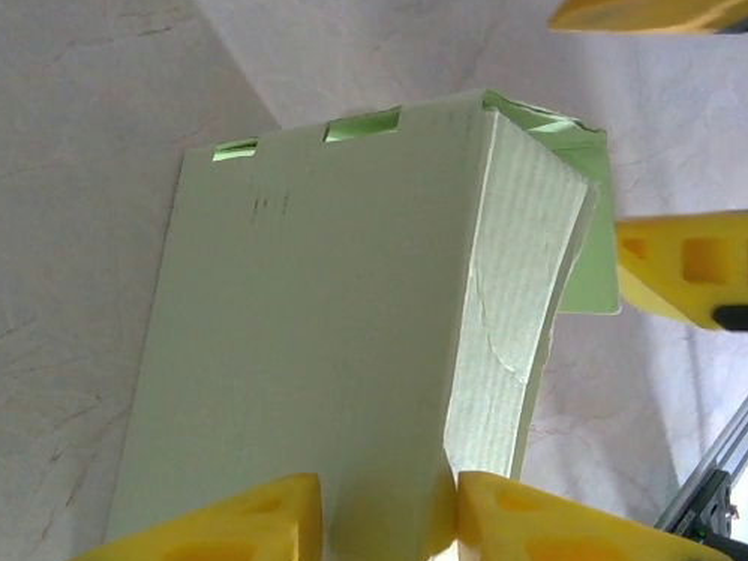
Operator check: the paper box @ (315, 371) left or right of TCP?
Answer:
left
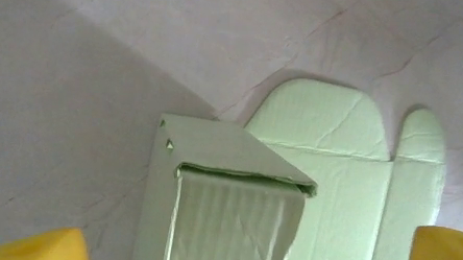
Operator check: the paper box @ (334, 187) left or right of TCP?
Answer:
right
